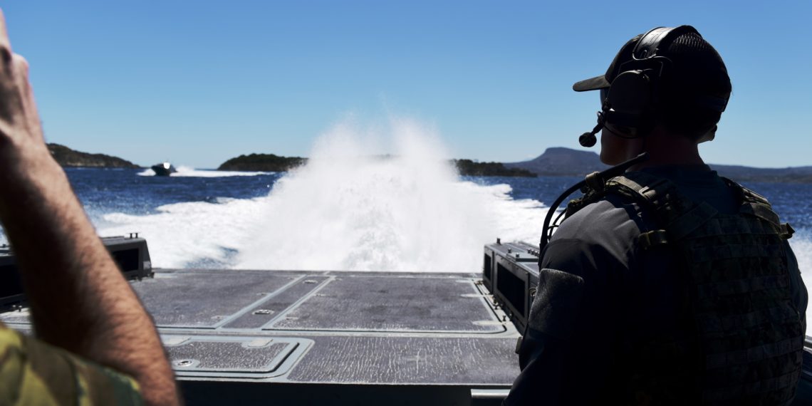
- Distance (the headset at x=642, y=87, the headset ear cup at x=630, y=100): 0.03 m.
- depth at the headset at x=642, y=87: 1.12 m.
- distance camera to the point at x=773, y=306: 1.07 m.
